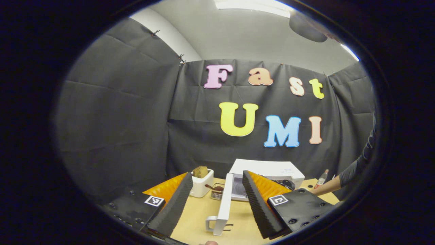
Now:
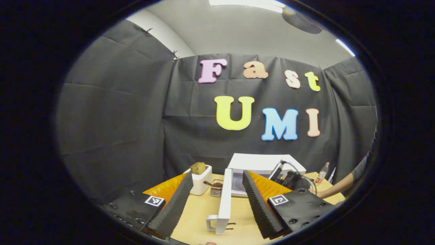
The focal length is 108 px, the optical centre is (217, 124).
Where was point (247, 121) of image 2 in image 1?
[250, 128]
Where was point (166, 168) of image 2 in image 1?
[169, 170]
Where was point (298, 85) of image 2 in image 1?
[302, 93]
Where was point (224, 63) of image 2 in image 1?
[230, 69]
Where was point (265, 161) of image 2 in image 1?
[266, 167]
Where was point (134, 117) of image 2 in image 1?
[140, 119]
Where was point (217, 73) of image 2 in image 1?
[223, 79]
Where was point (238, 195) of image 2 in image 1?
[238, 198]
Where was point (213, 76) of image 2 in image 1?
[218, 82]
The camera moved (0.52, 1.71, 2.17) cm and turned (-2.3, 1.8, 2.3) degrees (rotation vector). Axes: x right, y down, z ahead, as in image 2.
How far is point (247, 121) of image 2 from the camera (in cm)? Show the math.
In image 1: (250, 128)
Lens distortion: small
With the camera's turn undone = (250, 128) rotated by (2.3, -1.8, -2.3) degrees = (246, 122)
Shift in x = 246 - 247 = -1 px, too small to triangulate
Depth by eye ≈ 91.4 cm
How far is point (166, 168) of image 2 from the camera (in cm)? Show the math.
In image 1: (169, 170)
Lens distortion: too large to triangulate
Depth by eye ≈ 95.5 cm
